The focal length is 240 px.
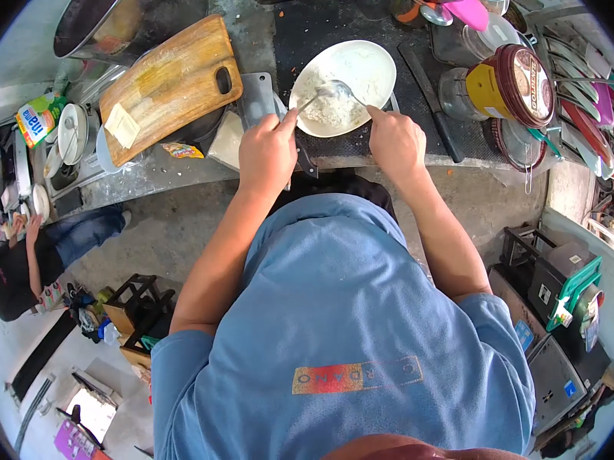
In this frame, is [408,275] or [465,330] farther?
[408,275]

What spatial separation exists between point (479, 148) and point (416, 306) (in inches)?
18.35

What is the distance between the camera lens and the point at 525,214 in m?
1.315

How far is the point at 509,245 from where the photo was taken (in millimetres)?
1310

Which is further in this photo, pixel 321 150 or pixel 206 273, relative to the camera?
pixel 321 150

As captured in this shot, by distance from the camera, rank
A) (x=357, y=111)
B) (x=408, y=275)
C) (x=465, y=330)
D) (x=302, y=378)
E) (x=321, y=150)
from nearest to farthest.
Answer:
(x=302, y=378) < (x=465, y=330) < (x=408, y=275) < (x=357, y=111) < (x=321, y=150)

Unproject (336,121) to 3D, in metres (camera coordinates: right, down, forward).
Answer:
(0.059, -0.213, 0.429)

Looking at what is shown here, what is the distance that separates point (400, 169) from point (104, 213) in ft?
5.308

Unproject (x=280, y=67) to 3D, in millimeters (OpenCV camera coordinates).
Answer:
(-53, -341, 408)

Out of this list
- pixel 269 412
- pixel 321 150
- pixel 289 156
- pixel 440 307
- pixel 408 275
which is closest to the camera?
pixel 269 412

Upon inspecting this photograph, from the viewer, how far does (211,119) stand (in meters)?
0.429

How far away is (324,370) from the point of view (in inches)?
6.27

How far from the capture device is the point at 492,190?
4.041 ft

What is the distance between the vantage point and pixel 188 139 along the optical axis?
0.455 meters

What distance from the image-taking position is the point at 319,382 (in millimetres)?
149

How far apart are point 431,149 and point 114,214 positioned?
1.864m

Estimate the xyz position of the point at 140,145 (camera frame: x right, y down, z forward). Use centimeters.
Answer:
(-30.4, -15.7, 33.3)

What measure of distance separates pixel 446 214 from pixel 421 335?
183 mm

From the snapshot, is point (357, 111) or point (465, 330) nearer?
point (465, 330)

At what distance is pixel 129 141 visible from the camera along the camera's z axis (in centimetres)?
32.3

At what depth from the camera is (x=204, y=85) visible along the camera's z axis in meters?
0.291

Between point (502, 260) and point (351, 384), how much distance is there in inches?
76.89

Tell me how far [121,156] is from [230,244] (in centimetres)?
31.2
